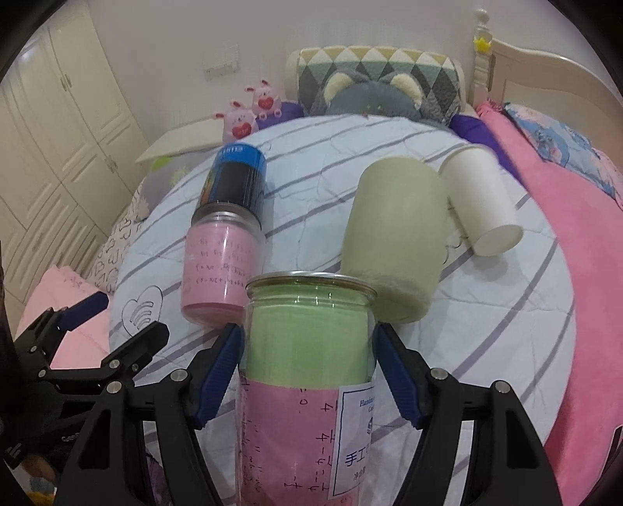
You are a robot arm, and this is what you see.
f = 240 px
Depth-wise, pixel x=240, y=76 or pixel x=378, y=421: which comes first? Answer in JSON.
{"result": "pixel x=378, y=421"}
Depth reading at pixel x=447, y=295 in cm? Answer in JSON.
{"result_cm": 16.6}
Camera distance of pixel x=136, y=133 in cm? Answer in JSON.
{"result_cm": 132.1}
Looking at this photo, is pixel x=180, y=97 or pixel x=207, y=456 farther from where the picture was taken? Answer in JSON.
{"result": "pixel x=180, y=97"}
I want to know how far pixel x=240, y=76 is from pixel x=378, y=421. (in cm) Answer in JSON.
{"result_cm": 145.9}
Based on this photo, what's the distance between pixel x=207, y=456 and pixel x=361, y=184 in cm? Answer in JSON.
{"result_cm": 23.7}
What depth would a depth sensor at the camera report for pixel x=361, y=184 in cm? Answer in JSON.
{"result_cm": 17.3}
